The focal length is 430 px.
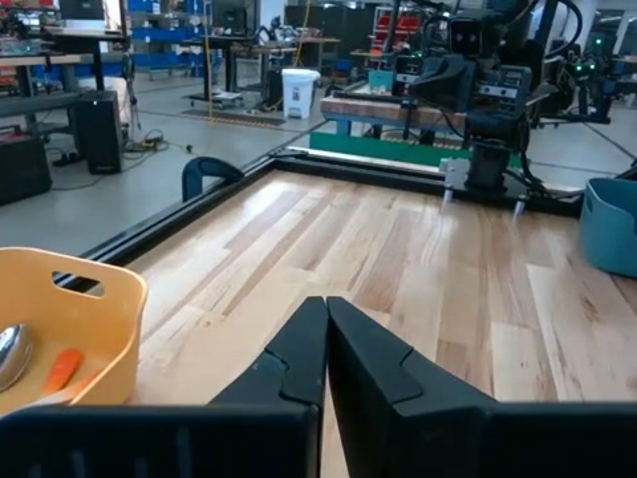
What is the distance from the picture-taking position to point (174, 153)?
4.113 m

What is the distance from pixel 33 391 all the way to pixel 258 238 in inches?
11.76

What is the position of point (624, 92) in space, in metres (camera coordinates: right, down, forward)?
(1.105, -0.532, 1.631)

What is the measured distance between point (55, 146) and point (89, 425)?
4.407 metres

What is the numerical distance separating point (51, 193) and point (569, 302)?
11.180 ft

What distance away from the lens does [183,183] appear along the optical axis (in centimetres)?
68.7

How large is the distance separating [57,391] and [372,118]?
1.638 m

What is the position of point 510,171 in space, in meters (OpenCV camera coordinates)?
(0.309, -0.109, 0.719)

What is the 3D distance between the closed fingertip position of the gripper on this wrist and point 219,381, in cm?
22.8

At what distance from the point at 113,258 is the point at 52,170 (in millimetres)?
3697

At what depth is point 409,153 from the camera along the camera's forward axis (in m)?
1.649

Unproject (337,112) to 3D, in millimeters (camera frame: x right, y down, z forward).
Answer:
(76, -522, 1787)

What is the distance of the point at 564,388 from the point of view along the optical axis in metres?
0.337

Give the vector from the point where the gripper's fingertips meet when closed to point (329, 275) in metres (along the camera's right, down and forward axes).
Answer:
(0.009, 0.019, 0.354)

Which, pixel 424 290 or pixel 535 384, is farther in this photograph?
pixel 424 290

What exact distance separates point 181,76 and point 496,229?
249.58 inches

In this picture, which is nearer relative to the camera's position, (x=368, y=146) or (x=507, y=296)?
(x=507, y=296)

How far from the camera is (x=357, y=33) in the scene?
5151 millimetres

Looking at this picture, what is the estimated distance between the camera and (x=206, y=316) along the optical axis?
1.246ft

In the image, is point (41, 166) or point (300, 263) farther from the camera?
point (41, 166)

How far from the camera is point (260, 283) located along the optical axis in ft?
1.438

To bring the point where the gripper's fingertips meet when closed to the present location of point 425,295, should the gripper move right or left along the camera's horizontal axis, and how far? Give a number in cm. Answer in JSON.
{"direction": "right", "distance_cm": 10.5}

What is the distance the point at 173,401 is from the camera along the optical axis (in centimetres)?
28.7

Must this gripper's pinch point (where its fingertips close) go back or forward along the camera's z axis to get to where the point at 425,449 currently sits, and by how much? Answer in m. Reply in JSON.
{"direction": "back", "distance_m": 0.060}

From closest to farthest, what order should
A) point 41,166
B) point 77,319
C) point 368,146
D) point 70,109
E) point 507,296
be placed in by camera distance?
point 77,319, point 507,296, point 368,146, point 41,166, point 70,109

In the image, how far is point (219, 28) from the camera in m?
5.312

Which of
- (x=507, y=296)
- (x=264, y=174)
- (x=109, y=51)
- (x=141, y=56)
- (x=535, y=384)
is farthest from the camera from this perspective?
(x=141, y=56)
